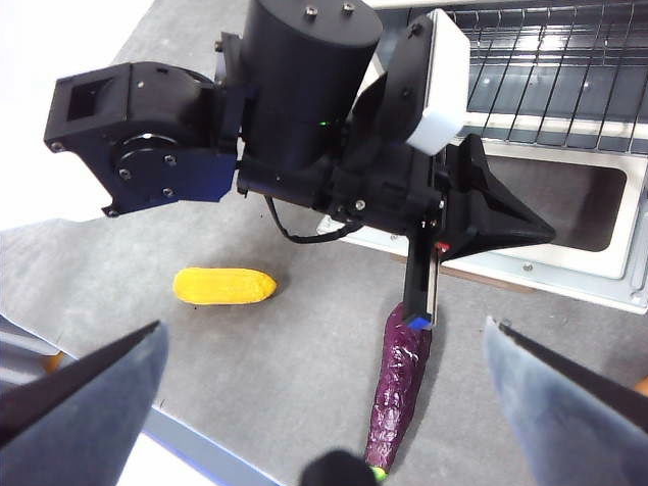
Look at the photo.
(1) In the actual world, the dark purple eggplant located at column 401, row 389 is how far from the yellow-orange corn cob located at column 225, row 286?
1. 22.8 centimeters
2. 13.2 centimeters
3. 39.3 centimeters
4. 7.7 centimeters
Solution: 1
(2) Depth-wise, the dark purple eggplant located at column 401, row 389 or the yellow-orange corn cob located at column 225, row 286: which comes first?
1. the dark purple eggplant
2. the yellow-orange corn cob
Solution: 1
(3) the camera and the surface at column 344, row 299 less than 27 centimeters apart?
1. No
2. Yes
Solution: 1
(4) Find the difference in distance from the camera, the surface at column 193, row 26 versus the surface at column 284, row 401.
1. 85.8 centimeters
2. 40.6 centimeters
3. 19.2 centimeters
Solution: 2
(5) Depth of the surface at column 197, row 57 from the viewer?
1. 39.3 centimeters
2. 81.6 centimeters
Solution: 2
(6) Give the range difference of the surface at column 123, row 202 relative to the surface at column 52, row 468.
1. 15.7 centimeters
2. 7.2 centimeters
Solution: 1
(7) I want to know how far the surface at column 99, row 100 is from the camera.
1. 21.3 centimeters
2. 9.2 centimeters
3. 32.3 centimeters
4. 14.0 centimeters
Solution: 1
